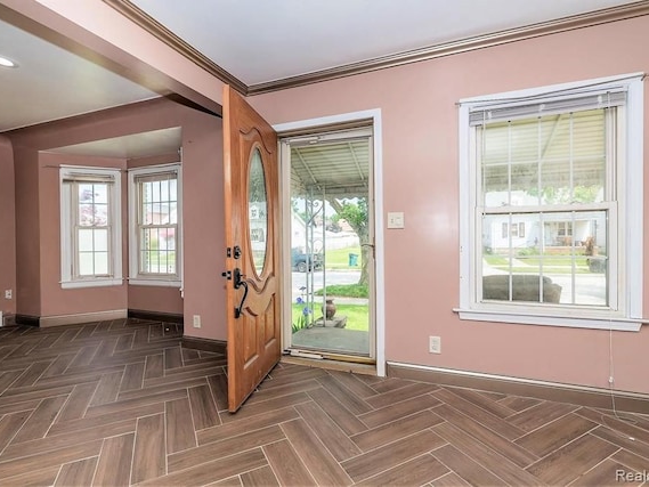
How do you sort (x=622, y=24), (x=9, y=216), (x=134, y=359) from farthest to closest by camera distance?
(x=9, y=216), (x=134, y=359), (x=622, y=24)

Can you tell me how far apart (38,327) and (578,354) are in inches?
226

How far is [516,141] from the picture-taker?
2284mm

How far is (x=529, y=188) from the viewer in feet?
7.41

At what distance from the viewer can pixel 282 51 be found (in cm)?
237

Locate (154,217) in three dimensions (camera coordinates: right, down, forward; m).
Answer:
(-2.40, -0.37, 4.40)

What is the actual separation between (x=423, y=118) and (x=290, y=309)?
2.03 meters

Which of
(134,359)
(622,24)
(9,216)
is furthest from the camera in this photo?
(9,216)

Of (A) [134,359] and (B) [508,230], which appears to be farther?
(A) [134,359]

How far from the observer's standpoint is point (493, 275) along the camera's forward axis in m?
2.36

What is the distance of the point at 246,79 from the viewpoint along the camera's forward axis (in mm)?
2777

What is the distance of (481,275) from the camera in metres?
2.37

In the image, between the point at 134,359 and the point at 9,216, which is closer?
the point at 134,359

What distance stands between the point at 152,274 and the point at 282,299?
2.46 m

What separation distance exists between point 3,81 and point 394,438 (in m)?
4.21

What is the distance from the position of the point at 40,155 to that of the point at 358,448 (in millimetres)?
5085

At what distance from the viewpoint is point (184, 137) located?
3225 mm

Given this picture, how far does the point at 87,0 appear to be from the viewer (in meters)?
1.67

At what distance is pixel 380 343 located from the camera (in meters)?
2.54

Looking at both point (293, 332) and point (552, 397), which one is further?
point (293, 332)

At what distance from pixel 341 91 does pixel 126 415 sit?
286 centimetres

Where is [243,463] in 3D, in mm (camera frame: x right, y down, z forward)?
(-412, 1120, 1588)

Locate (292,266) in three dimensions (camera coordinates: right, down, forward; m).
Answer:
(-0.31, 0.22, 3.07)
